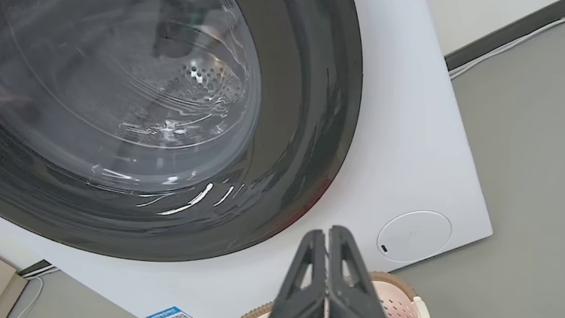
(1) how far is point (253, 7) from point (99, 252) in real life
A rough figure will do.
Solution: Around 42cm.
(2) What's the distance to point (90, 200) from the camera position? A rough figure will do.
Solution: 53cm, roughly.
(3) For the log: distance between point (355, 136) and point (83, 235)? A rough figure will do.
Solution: I'd say 40cm.
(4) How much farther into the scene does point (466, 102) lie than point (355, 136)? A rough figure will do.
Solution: 40cm farther.
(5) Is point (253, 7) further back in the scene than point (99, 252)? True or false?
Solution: False.
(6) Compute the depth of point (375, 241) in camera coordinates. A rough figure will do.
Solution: 57cm or so.
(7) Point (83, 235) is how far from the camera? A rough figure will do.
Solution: The depth is 54cm.
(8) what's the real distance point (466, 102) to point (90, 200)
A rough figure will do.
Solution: Close to 80cm.
